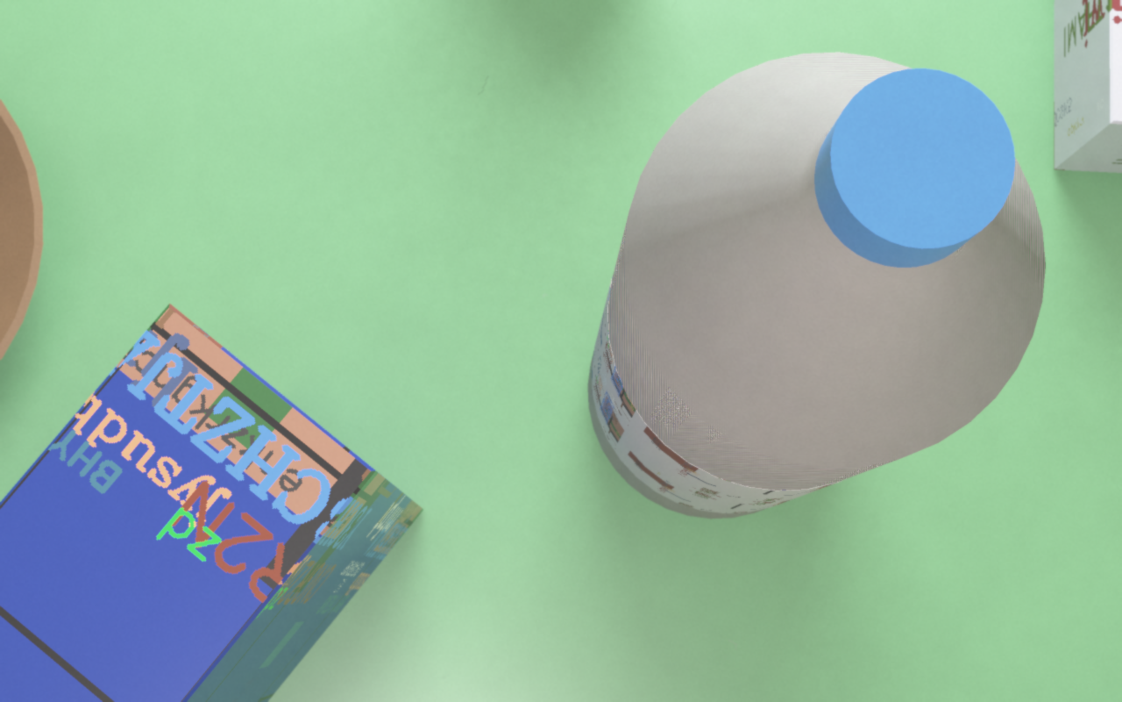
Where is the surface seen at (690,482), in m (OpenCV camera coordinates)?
(0.035, 0.036, 0.457)

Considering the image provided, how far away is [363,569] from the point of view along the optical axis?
53.0 cm

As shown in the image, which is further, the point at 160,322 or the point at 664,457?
the point at 664,457

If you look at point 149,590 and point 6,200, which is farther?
point 6,200

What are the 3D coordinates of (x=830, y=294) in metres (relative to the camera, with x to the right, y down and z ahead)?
(0.048, -0.010, 0.299)

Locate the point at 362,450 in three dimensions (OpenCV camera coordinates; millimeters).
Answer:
(-68, 34, 573)

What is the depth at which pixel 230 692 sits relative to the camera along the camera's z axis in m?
0.449

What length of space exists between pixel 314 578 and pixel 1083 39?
1.046 feet

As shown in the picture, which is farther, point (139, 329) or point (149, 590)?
point (139, 329)

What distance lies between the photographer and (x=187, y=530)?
390 mm

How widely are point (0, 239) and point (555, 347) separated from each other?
0.632ft

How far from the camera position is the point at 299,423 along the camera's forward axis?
39.4 centimetres

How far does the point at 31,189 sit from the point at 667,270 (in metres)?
0.305

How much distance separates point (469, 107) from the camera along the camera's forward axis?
0.591 m

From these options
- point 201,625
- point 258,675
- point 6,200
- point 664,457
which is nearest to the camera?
point 201,625

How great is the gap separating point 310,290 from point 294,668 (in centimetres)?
12.9

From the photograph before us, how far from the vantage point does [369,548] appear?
503 millimetres

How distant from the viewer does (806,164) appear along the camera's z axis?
29.4 centimetres

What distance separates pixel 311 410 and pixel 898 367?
0.985 feet

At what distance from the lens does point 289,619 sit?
451 mm

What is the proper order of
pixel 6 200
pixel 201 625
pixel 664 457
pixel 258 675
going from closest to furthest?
pixel 201 625
pixel 664 457
pixel 258 675
pixel 6 200

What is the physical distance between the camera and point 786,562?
22.43 inches

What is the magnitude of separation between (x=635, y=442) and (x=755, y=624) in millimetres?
129
